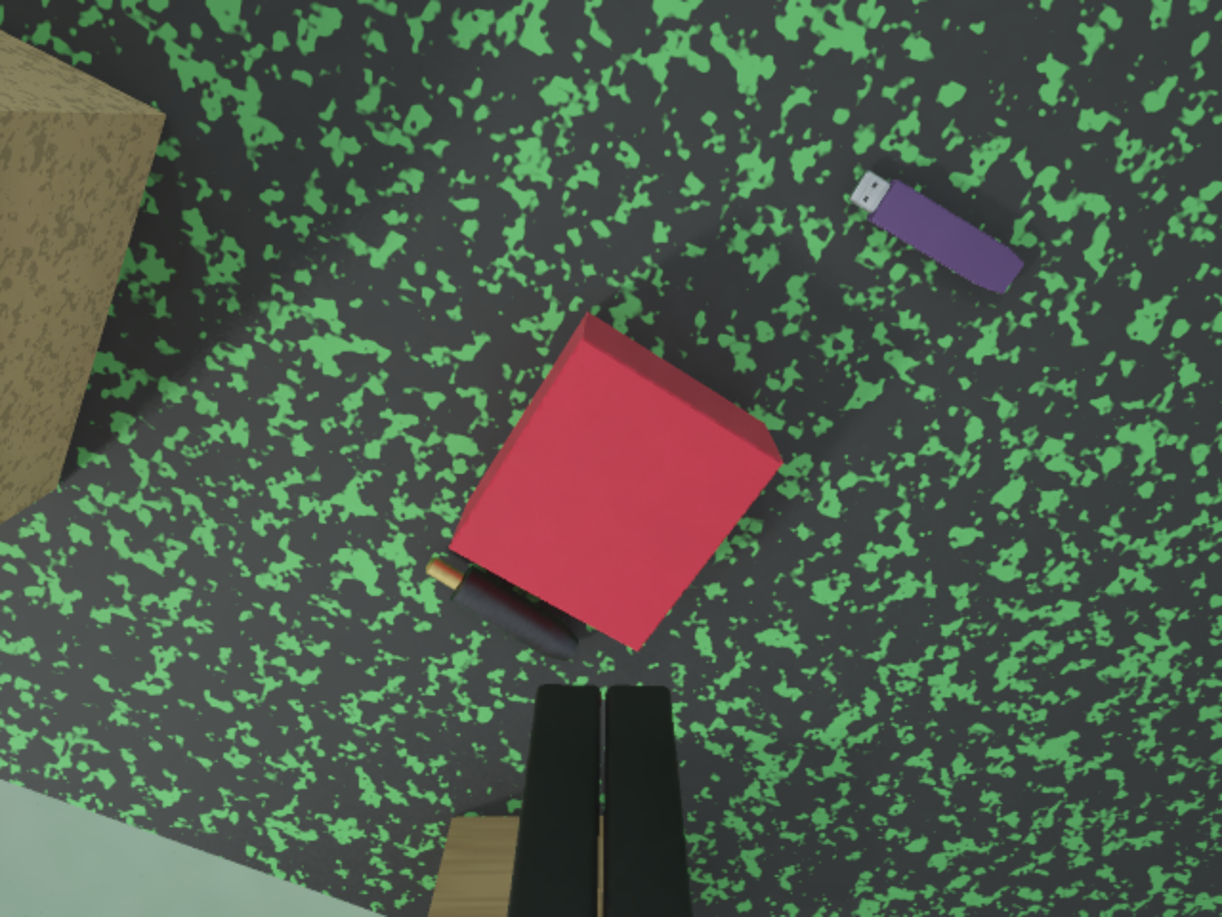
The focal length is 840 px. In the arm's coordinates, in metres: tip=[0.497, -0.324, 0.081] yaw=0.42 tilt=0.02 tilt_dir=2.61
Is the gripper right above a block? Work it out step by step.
Block: at (615, 486)
Spot straight below the gripper: (609, 496)
Gap right in the image ≈ 0.001 m
Gap up in the image ≈ 0.003 m
Image right, in the arm's axes = (cos(yaw), sin(yaw)) = (cos(0.42), sin(0.42)) = (0.913, 0.408)
Image up, in the arm's axes = (-sin(yaw), cos(yaw)) = (-0.408, 0.913)
Move = gap right · image right + gap up · image up = 0.001 · (0.913, 0.408) + 0.003 · (-0.408, 0.913) = (0.000, 0.003) m
Target = tip + move = (0.497, -0.324) + (0.000, 0.003) = (0.497, -0.321) m
Distance to move = √(0.000² + 0.003²) = 0.003 m
Lined up (within 0.02 m)? 0.003 < 0.02, so yes
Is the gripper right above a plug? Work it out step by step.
Plug: at (506, 610)
Spot straight below the gripper: (609, 496)
Gap right in the image ≈ -0.029 m
Gap up in the image ≈ -0.044 m
Image right, in the arm's axes = (cos(yaw), sin(yaw)) = (cos(0.42), sin(0.42)) = (0.913, 0.408)
Image up, in the arm's axes = (-sin(yaw), cos(yaw)) = (-0.408, 0.913)
Move = gap right · image right + gap up · image up = -0.029 · (0.913, 0.408) + (-0.044) · (-0.408, 0.913) = (-0.009, -0.052) m
Target = tip + move = (0.497, -0.324) + (-0.009, -0.052) = (0.488, -0.376) m
Distance to move = √((-0.009)² + (-0.052)²) = 0.053 m
Lined up (within 0.02 m)? 0.053 ≥ 0.02, so no
